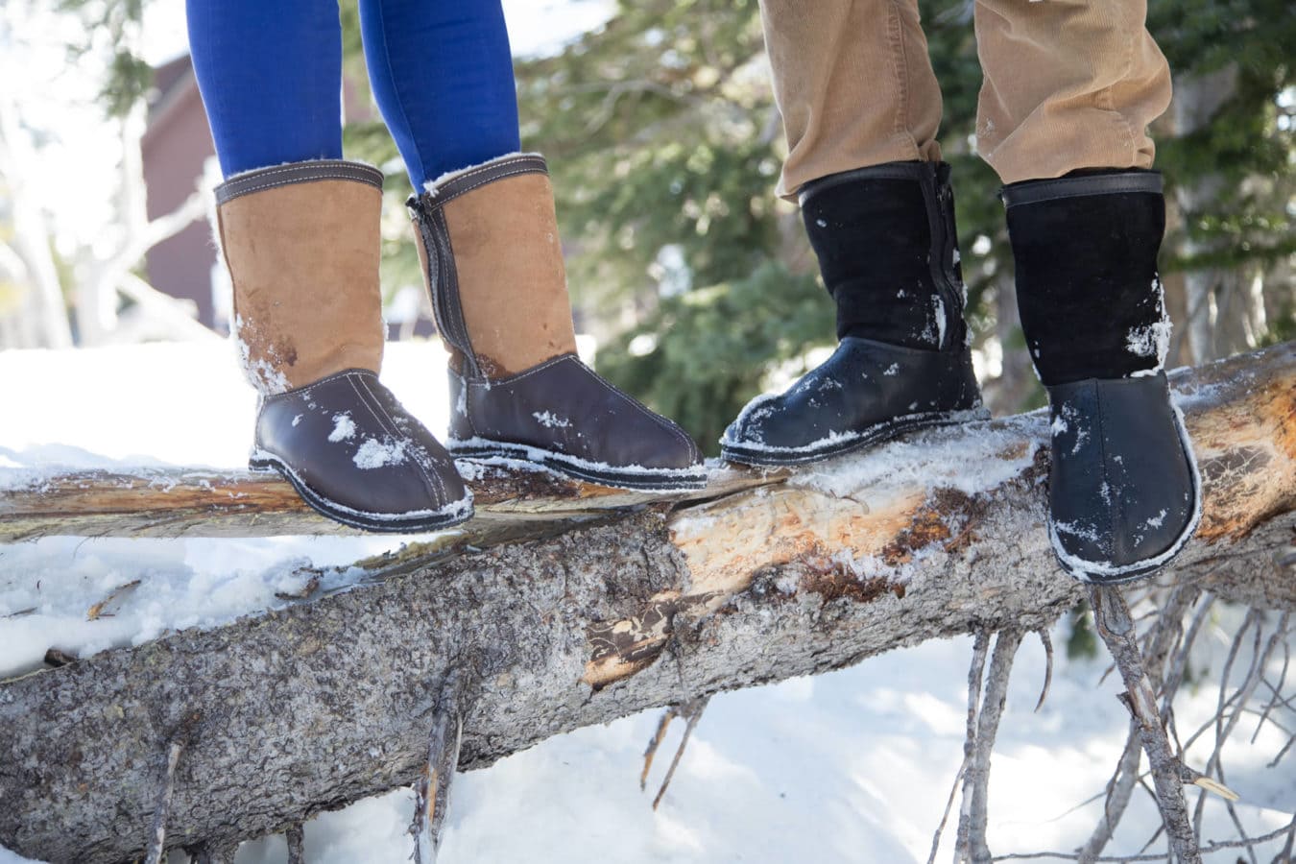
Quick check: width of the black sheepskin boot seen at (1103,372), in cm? approximately 11 centimetres
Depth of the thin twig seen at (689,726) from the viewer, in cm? approximately 151 centimetres
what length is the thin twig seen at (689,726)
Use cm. approximately 13 centimetres
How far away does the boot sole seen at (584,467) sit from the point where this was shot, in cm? approximately 129 centimetres
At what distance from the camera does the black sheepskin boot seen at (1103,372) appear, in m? approximately 1.35 metres
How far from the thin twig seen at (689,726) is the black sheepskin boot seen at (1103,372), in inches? approximately 22 inches
